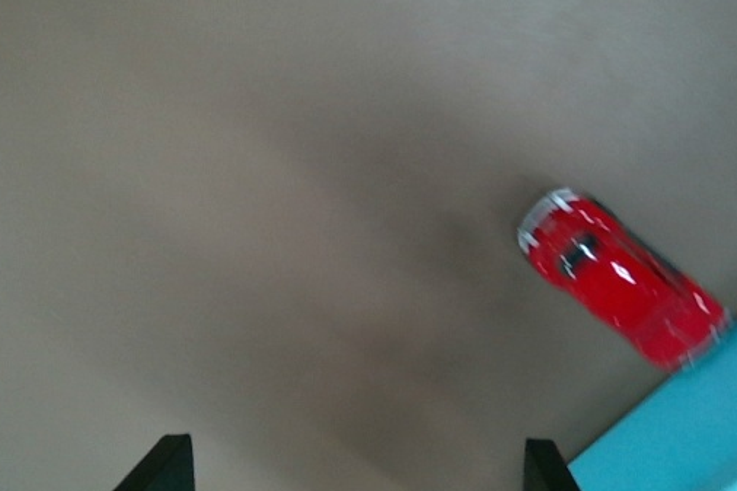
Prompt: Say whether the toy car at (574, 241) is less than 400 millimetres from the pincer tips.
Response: yes

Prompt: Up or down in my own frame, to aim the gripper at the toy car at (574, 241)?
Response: up

